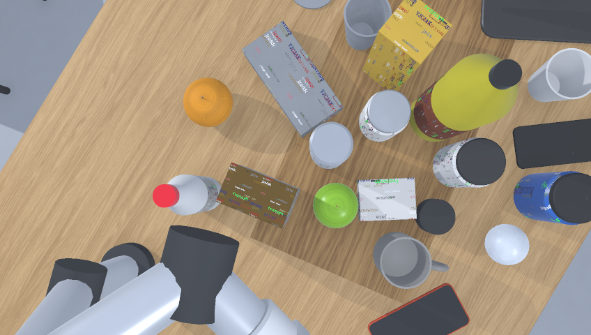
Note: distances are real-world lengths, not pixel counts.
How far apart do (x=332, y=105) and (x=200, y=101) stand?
21.8 centimetres

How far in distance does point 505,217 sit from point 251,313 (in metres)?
0.55

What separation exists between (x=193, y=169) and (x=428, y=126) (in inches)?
15.96

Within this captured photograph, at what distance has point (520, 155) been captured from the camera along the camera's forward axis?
80.2cm

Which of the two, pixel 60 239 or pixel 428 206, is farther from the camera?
pixel 60 239

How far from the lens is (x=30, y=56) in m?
1.76

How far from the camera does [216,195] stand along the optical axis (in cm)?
77.4

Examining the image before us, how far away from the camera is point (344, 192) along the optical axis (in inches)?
29.83

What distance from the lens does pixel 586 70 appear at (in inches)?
29.27

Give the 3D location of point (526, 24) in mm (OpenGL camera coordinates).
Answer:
(398, 245, -809)

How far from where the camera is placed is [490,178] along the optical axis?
0.67 meters

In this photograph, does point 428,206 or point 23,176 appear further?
point 23,176

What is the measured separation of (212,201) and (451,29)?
50.7 centimetres

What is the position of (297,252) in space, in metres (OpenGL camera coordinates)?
(0.003, -0.148, -0.817)

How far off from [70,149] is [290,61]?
0.42 m

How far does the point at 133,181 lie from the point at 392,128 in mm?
460

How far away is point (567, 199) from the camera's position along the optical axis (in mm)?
673

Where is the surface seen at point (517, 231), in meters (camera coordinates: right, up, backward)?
(0.354, -0.102, -0.751)

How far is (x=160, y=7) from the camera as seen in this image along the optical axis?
0.85 meters

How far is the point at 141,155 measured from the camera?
0.84m
